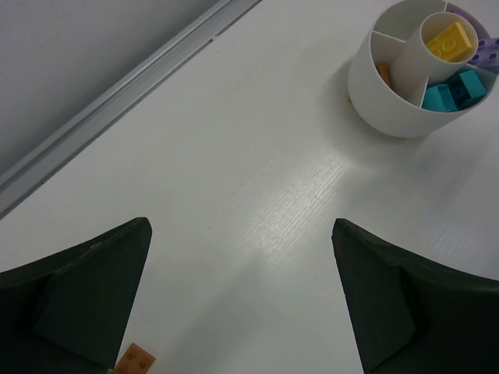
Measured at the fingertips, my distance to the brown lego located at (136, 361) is 27 centimeters.
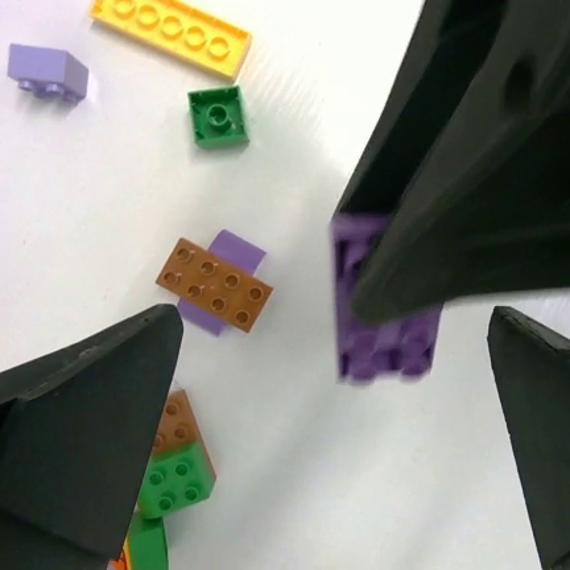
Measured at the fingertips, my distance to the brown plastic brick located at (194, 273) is 18 centimeters.
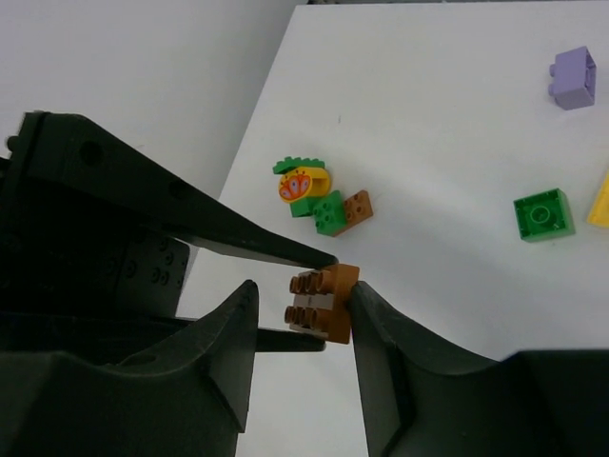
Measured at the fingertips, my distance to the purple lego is 26 centimeters.
